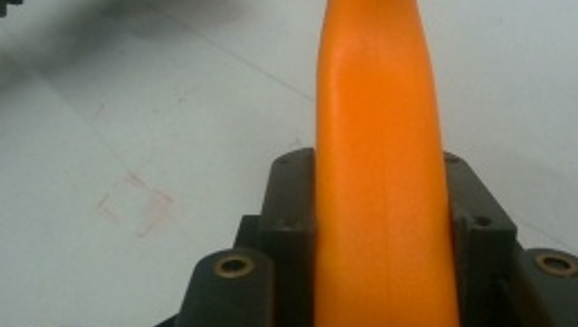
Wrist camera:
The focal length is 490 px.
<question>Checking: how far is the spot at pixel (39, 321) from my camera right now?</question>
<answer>Approximately 9.3 in.</answer>
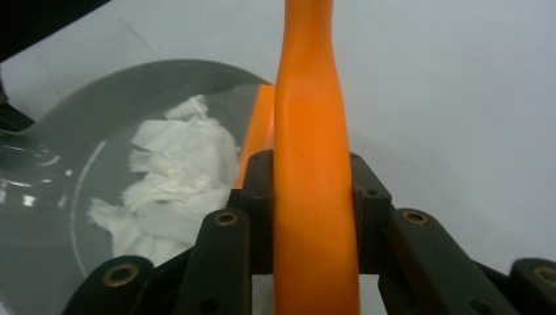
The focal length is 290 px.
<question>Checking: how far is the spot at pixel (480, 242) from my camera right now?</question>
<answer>Approximately 5.4 in.</answer>
